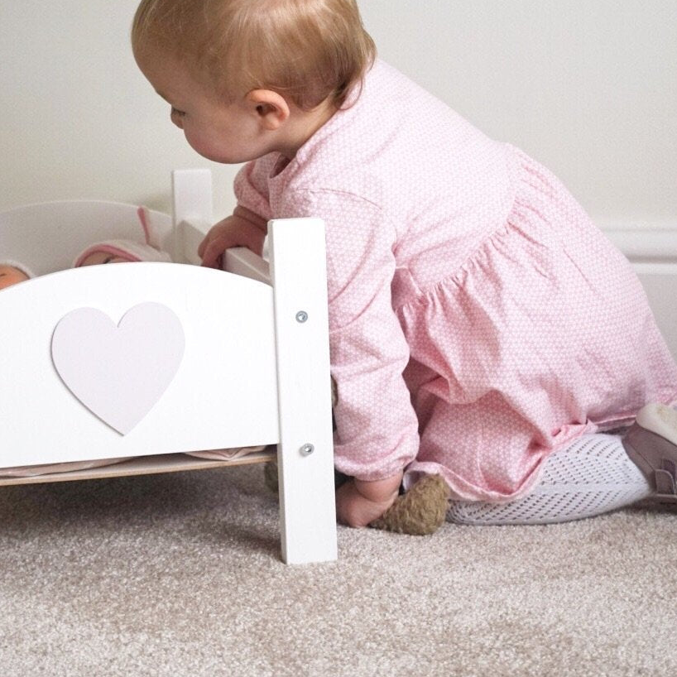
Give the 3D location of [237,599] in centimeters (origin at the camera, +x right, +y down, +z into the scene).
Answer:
(-8, 20, 87)

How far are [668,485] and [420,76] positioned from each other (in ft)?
2.06

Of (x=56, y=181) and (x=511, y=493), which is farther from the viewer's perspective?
(x=56, y=181)

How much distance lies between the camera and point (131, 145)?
1474mm

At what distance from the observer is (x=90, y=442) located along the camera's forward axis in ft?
2.98

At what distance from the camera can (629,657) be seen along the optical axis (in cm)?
77

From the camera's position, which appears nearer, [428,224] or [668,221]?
[428,224]

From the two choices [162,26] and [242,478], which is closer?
[162,26]

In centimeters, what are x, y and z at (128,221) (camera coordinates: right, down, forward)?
(-26, -15, 138)

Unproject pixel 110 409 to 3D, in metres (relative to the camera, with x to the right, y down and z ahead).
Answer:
(-0.18, 0.06, 0.90)

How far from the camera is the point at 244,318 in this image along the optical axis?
919mm

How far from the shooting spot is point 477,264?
1033mm

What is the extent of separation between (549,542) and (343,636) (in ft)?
0.84

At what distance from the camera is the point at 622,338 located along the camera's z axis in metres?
1.08

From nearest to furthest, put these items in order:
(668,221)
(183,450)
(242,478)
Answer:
1. (183,450)
2. (242,478)
3. (668,221)

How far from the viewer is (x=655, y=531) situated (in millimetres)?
1004

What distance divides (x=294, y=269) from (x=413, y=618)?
0.29 m

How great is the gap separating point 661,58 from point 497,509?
64cm

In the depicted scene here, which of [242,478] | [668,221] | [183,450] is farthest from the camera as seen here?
[668,221]

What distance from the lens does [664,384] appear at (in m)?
1.15

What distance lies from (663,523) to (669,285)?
454mm

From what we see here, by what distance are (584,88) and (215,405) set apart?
708mm

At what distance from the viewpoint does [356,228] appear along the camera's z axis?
3.17ft
